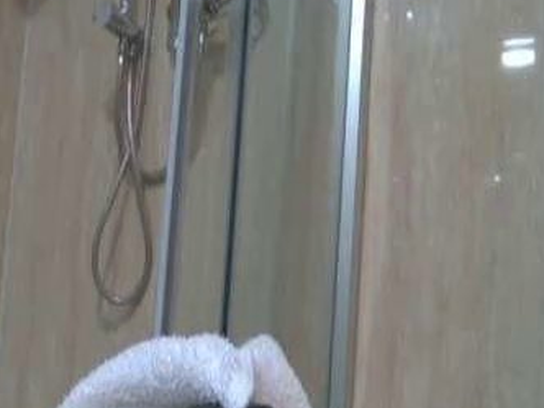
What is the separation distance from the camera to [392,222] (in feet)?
2.944

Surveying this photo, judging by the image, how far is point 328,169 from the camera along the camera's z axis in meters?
0.922

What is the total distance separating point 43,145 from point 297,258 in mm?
729

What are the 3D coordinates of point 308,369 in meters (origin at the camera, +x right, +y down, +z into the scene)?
(0.059, 0.206, 0.890)

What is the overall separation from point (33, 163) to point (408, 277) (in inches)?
36.54

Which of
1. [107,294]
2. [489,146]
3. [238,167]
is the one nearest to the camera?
[238,167]

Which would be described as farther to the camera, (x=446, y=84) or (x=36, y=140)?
(x=36, y=140)

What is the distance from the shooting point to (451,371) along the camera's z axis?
84.0 centimetres

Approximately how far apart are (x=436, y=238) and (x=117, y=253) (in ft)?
2.163

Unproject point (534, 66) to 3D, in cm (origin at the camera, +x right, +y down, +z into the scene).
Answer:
(38.0, -15.0, 84.2)

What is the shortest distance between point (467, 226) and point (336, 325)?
0.228 m

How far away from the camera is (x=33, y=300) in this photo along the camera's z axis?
123.1 centimetres

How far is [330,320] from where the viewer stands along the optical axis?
0.895 metres

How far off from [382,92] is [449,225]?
0.197m

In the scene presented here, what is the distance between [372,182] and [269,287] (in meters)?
0.218

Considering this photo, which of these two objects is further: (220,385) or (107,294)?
(107,294)

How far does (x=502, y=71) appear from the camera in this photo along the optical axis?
85.8cm

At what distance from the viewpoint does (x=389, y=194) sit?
904 millimetres

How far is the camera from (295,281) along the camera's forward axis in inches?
36.59

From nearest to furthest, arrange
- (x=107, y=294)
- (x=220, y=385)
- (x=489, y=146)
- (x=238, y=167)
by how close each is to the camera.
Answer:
(x=220, y=385) → (x=238, y=167) → (x=489, y=146) → (x=107, y=294)

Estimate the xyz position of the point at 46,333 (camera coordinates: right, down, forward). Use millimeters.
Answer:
(-537, 230, 1201)

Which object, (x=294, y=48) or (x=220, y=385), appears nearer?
(x=220, y=385)

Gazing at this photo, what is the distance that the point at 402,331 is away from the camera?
87.4cm
